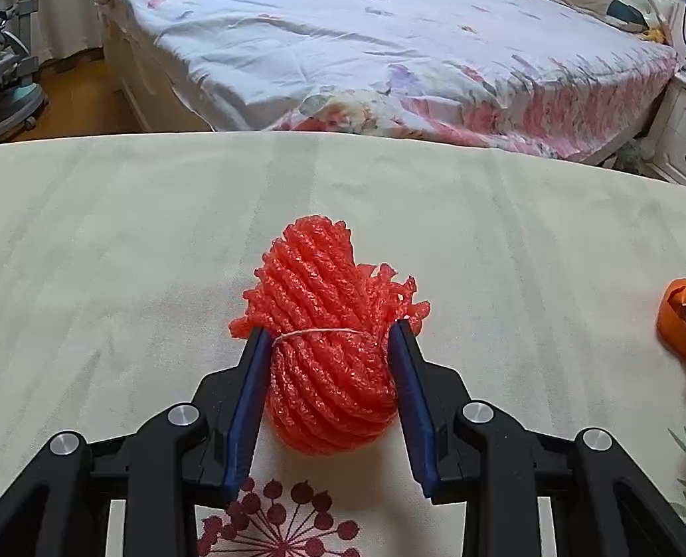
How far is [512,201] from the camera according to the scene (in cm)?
24.4

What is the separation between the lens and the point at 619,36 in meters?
0.962

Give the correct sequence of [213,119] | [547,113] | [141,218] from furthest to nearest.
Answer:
[547,113] → [213,119] → [141,218]

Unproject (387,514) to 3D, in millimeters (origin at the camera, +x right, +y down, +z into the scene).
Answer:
(16, 85, 128)

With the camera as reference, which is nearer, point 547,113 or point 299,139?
point 299,139

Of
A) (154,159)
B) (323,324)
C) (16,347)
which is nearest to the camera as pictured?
(323,324)

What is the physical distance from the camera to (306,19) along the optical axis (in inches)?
19.26

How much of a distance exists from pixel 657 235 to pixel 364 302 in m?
0.265

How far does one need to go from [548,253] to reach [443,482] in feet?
0.626

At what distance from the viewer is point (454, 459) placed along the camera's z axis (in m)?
0.068

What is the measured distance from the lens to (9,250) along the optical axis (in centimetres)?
18.4

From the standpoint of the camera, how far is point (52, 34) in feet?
5.161

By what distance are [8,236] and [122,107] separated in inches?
65.84

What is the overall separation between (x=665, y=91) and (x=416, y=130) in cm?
152.8

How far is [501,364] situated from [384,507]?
0.081m

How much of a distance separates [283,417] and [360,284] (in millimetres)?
44

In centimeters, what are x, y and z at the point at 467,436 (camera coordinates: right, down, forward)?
(2.4, 3.1, 7.2)

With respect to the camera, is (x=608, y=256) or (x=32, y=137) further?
(x=32, y=137)

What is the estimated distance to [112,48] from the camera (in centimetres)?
131.6

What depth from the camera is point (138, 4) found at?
2.230 feet

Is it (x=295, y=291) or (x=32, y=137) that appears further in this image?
(x=32, y=137)

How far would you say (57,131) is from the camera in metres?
1.374

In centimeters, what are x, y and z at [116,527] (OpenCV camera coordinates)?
(-8.3, 9.7, 11.5)
